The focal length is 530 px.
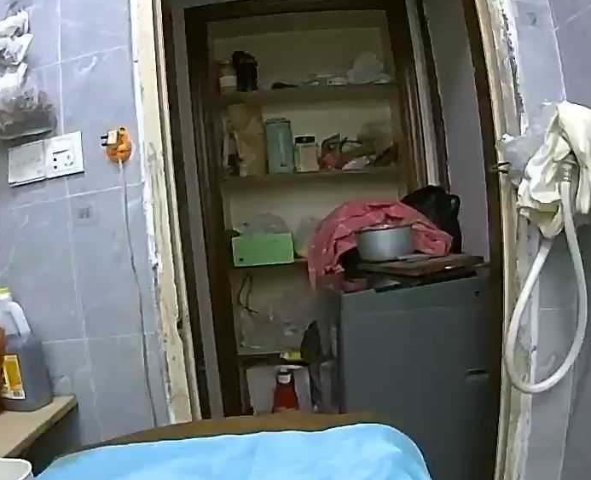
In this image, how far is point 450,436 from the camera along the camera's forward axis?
1387 millimetres

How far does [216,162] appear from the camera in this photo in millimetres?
2243

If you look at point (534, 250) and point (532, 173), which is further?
point (534, 250)

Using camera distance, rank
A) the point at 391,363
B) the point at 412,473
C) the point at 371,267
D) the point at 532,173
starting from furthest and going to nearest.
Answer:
the point at 371,267, the point at 391,363, the point at 532,173, the point at 412,473

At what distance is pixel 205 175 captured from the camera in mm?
2214

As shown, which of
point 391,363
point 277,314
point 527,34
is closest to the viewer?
point 527,34

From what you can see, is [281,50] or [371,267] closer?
[371,267]

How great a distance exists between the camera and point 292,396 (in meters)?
1.918

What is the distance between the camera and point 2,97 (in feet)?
2.943

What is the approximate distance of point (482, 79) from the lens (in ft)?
3.547

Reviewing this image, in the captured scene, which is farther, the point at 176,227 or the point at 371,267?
the point at 371,267

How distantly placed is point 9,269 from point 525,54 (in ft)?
3.806

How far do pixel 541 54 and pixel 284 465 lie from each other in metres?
0.938

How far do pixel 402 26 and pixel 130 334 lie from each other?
1844mm

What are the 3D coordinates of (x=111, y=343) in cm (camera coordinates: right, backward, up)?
(-37.4, -100.5, -19.9)

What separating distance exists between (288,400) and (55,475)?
1.380m

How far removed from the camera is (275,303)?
2281 mm

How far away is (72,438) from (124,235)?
1.501 ft

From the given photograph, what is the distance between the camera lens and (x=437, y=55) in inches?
77.47

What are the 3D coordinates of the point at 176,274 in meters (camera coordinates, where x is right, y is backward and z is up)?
(-0.237, -1.032, -0.066)

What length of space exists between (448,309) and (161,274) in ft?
2.559

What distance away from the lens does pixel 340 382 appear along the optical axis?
142.1 centimetres

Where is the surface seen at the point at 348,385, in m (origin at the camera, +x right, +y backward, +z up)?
(0.144, -1.361, -0.386)
